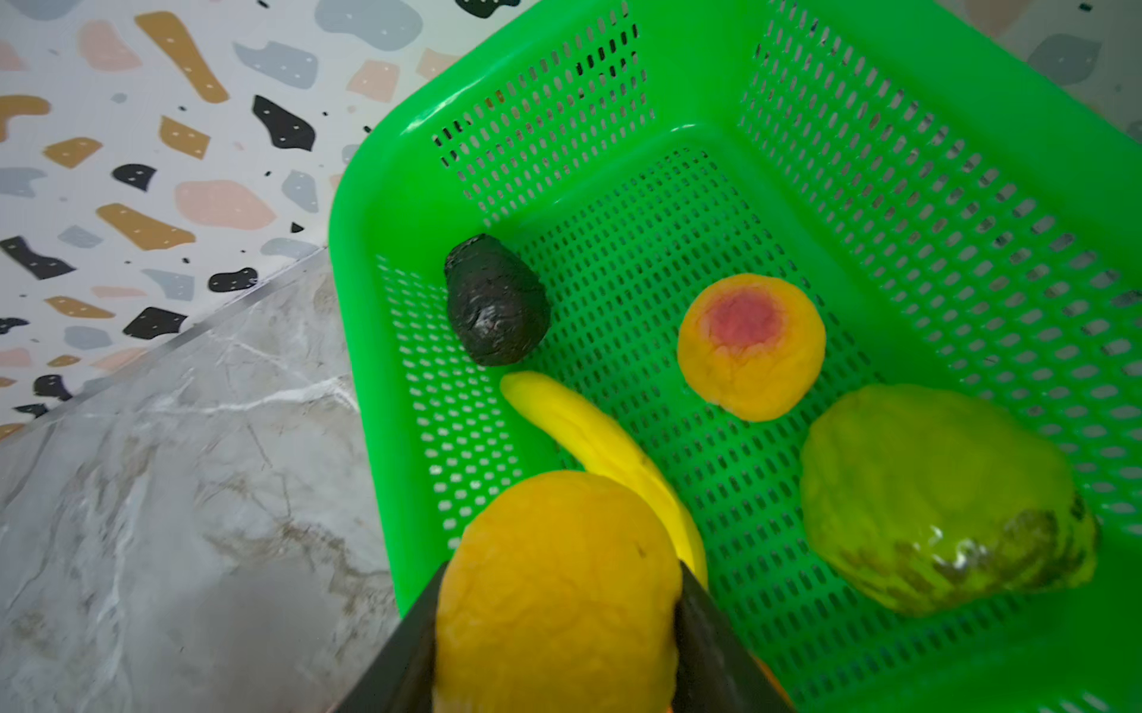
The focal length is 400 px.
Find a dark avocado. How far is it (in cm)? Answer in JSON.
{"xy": [497, 298], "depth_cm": 21.4}
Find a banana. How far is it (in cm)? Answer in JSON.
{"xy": [608, 454], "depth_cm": 19.0}
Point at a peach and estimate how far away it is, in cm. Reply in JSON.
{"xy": [751, 335], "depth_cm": 16.2}
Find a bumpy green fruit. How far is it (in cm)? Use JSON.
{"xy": [949, 516], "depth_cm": 11.8}
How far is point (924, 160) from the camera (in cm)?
15.6
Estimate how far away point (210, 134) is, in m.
0.282
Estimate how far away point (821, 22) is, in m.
0.173
